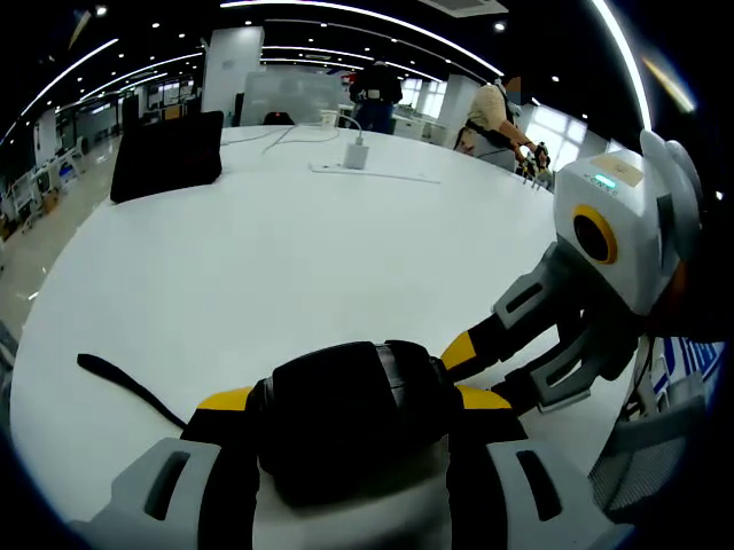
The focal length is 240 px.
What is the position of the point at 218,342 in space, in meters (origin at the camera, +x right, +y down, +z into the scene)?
(-0.104, 0.046, 0.150)

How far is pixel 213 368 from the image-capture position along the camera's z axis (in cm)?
13.5

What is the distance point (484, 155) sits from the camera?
4.057 feet

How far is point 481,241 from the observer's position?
347 millimetres

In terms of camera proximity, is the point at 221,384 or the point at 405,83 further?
the point at 405,83

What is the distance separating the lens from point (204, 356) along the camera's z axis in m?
0.14

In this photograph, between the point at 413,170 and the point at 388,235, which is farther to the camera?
the point at 413,170

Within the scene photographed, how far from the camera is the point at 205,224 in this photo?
247mm

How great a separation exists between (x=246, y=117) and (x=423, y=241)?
99.8 centimetres

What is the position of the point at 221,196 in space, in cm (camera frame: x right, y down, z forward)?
(-20.5, -12.2, 30.0)

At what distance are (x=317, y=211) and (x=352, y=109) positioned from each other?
2.98 metres

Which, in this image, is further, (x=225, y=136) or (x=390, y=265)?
(x=225, y=136)

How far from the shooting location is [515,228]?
0.44 m

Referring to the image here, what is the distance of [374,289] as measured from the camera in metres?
0.22

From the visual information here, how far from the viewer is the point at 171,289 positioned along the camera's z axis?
0.558 feet

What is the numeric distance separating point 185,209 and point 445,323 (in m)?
0.35

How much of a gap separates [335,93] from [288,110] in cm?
23.0

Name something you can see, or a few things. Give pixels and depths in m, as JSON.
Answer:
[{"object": "black tape measure", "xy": [343, 440], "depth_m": 0.058}]
